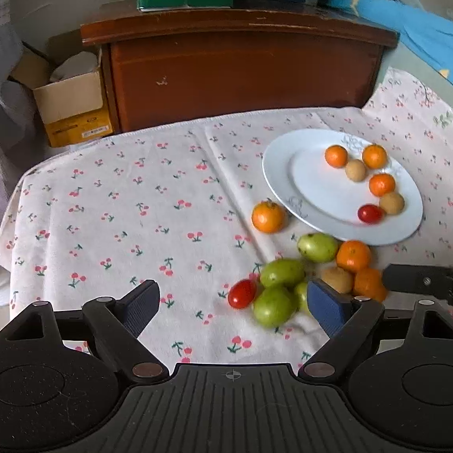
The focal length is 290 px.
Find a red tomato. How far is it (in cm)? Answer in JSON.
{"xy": [242, 293], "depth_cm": 22.0}
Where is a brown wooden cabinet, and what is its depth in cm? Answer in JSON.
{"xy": [233, 67], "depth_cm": 37.2}
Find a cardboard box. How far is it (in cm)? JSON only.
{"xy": [73, 107], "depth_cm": 43.3}
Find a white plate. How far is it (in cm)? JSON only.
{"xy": [277, 174], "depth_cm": 32.3}
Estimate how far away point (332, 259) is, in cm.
25.2
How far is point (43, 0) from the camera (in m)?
0.452
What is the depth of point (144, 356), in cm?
6.6
